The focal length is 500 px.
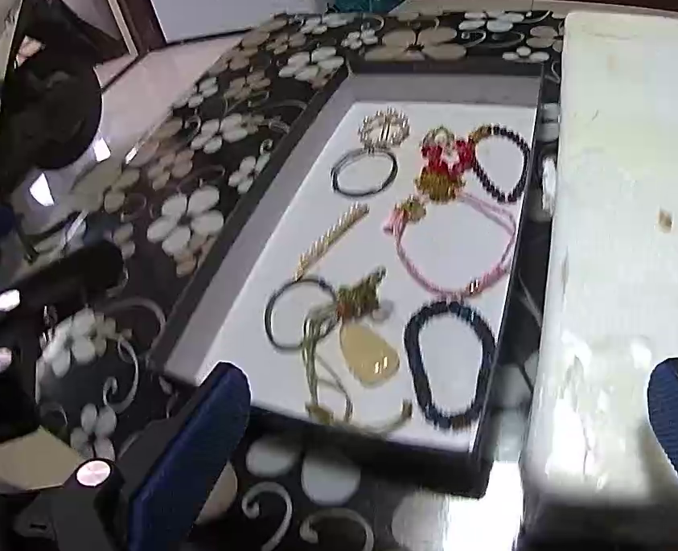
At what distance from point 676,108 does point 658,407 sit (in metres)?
0.156

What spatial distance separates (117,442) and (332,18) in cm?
53.3

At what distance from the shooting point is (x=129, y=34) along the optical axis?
77.34 inches

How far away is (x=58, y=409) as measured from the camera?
290 mm

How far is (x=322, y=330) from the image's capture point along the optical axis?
0.887 feet

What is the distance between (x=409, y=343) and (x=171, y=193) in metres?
0.257

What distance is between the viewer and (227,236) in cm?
29.2

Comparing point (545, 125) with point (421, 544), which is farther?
point (545, 125)

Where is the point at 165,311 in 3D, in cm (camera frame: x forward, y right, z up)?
(31.9, -11.8, -2.5)

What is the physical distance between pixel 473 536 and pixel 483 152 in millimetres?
249

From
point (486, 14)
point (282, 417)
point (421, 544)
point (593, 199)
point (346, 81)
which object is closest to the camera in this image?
point (593, 199)

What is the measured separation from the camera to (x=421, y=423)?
221 mm

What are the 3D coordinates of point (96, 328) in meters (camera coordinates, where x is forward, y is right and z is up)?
(0.327, -0.177, -0.040)

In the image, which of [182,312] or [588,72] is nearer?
[588,72]

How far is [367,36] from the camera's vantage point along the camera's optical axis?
0.505m

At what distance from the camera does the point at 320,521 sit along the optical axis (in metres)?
0.208

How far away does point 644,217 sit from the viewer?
14.6cm

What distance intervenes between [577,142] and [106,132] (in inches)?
70.58

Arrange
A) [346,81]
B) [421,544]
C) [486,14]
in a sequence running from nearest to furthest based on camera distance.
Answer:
[421,544]
[346,81]
[486,14]

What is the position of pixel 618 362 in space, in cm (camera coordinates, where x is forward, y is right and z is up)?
(12.0, 7.6, -2.6)

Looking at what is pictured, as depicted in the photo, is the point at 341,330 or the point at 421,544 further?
the point at 341,330

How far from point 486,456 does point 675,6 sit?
1764 millimetres

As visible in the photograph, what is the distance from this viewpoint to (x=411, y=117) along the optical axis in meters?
0.375
